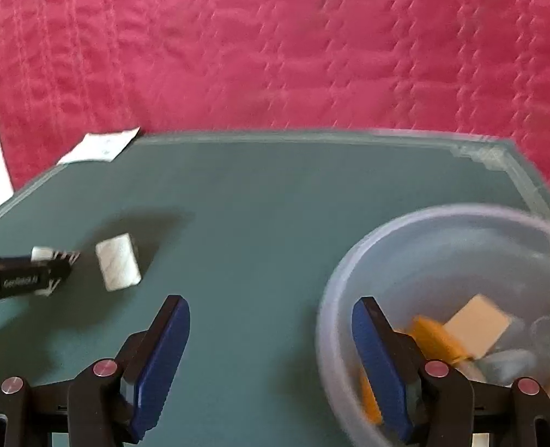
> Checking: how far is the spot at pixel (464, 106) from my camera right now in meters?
0.43 metres
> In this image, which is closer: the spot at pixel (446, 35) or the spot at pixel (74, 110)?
the spot at pixel (446, 35)
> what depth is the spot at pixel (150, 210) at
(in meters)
0.35 metres
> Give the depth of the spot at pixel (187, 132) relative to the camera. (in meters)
0.55 metres
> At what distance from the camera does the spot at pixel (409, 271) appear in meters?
0.22 metres
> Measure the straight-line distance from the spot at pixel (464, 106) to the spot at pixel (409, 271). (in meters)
0.35 metres
